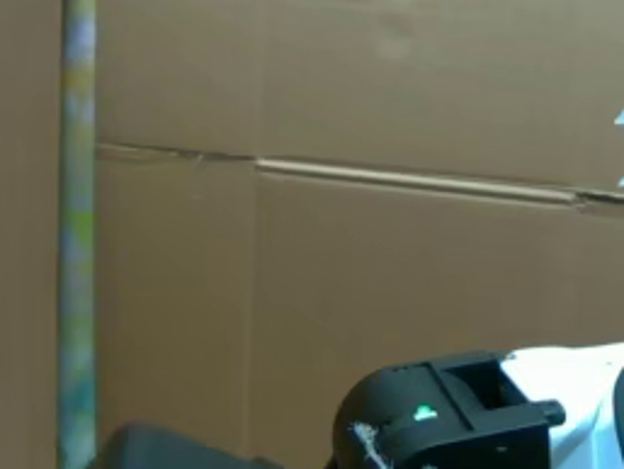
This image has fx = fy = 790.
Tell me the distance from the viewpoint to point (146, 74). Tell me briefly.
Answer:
Roughly 1.006 meters.
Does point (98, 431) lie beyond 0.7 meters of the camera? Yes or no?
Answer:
yes
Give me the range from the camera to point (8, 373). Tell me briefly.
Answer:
About 0.950 meters from the camera.
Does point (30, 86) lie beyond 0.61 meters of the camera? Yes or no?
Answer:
yes
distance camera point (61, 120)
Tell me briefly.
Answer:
Roughly 1.019 meters from the viewpoint.
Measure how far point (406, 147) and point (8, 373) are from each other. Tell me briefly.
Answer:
Around 0.519 meters.
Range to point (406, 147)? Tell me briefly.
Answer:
Around 0.923 meters.
